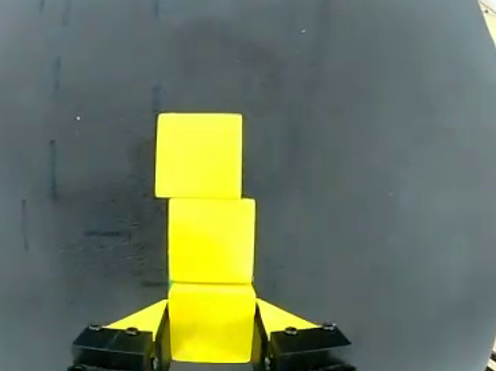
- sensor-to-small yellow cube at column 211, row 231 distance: 9.4 cm
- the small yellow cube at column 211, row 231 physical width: 2.8 cm
